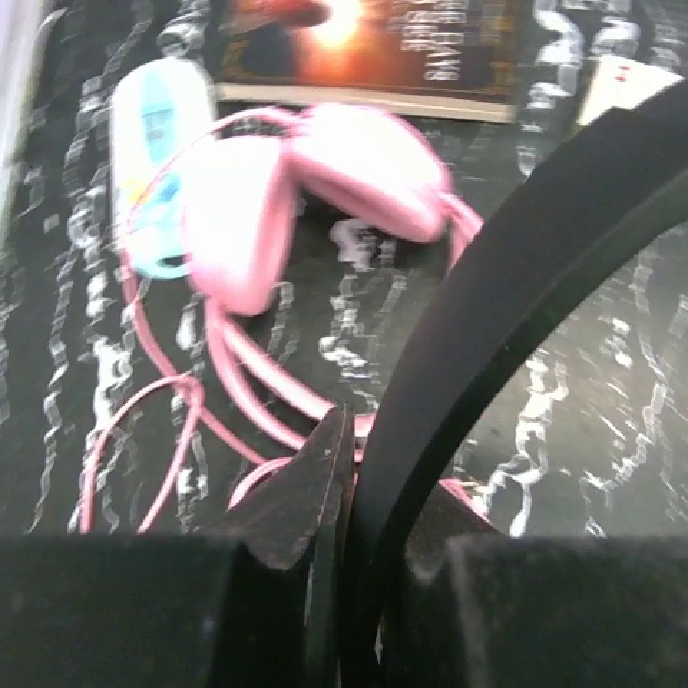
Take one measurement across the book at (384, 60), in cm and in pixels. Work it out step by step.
Actual span ≈ 20.9 cm
Opposite edges: (221, 60), (515, 60)
Apparent span = 515 - 221 = 294 px
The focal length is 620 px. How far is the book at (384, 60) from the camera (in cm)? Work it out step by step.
Depth = focal length × actual span / apparent span = 620 × 20.9 / 294 = 44.1 cm
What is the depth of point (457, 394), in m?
0.066
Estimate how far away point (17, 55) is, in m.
0.475
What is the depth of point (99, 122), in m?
0.458
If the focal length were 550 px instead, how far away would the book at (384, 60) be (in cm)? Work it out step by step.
Depth = focal length × actual span / apparent span = 550 × 20.9 / 294 = 39.1 cm
